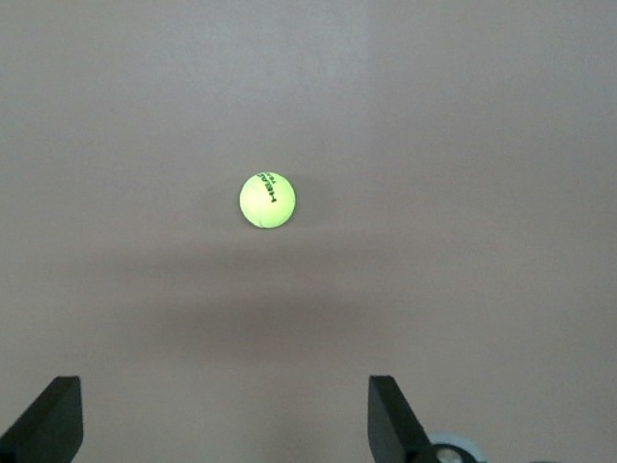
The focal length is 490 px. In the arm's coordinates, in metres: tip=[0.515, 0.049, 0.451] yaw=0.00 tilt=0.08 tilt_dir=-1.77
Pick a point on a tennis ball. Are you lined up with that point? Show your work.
Tennis ball: at (267, 195)
Spot straight below the gripper: (254, 196)
Gap right in the image ≈ 0.014 m
Gap up in the image ≈ 0.002 m
Image right, in the arm's axes = (cos(yaw), sin(yaw)) = (cos(0.00), sin(0.00)) = (1.000, 0.000)
Image up, in the arm's axes = (-sin(yaw), cos(yaw)) = (0.000, 1.000)
Move = gap right * image right + gap up * image up = 0.014 * (1.000, 0.000) + 0.002 * (0.000, 1.000) = (0.014, 0.002) m
New position = tip + move = (0.515, 0.049) + (0.014, 0.002) = (0.529, 0.051) m
Distance to move = sqrt(0.014^2 + 0.002^2) = 0.014 m
Lined up (within 0.02 m)? 0.014 < 0.02, so yes
